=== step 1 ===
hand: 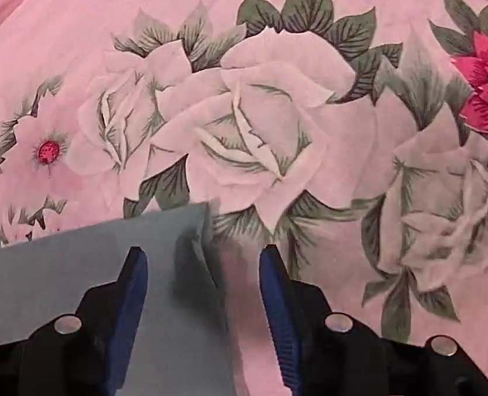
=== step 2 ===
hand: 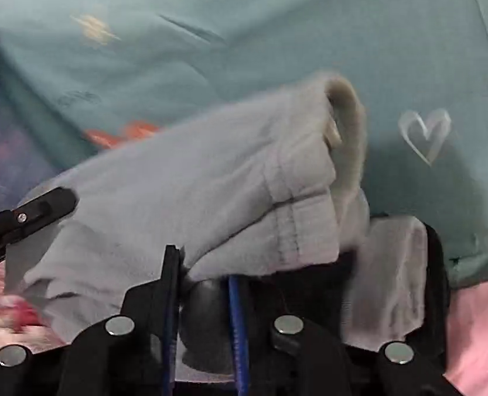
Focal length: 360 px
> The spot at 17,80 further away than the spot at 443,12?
yes
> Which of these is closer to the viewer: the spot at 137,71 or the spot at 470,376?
the spot at 470,376
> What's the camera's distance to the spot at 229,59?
302 mm
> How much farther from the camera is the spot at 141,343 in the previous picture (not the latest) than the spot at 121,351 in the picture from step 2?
64 mm
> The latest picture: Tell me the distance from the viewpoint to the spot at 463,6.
195 mm
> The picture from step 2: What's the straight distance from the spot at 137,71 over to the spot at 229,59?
110 mm
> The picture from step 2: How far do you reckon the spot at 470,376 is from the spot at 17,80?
642 mm
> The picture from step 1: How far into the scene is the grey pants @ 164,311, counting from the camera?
141 mm
